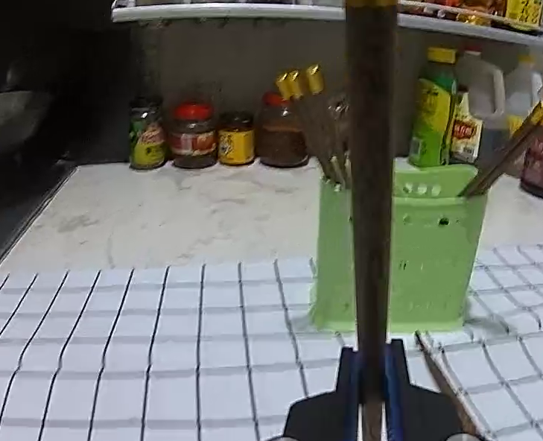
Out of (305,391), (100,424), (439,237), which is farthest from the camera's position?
(439,237)

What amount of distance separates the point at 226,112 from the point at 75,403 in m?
0.653

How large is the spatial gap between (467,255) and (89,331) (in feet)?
1.101

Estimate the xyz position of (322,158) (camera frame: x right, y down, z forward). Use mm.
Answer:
(36, -45, 327)

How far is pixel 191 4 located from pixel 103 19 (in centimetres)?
18.9

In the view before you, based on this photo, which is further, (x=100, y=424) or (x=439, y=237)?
(x=439, y=237)

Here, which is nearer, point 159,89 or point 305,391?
point 305,391

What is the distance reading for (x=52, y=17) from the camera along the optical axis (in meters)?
0.726

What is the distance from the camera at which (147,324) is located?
396mm

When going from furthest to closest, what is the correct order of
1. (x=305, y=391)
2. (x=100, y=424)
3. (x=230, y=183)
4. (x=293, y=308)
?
(x=230, y=183) > (x=293, y=308) > (x=305, y=391) > (x=100, y=424)

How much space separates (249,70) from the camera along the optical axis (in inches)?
32.69

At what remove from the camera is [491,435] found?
265mm

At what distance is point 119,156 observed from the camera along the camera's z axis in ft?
2.840

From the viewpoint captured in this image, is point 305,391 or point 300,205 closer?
point 305,391

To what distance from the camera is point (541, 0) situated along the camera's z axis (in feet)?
2.254

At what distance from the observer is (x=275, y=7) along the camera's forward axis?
66.6 centimetres

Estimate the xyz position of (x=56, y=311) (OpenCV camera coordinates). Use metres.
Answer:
(-0.216, 0.083, 0.413)

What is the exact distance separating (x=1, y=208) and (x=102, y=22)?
367 millimetres

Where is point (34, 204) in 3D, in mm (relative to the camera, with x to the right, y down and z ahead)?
(-373, -30, 648)

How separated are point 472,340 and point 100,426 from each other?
1.030 feet

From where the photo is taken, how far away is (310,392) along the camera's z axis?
1.048 feet

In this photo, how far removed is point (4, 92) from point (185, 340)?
0.693 m

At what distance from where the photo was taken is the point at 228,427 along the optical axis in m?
0.288
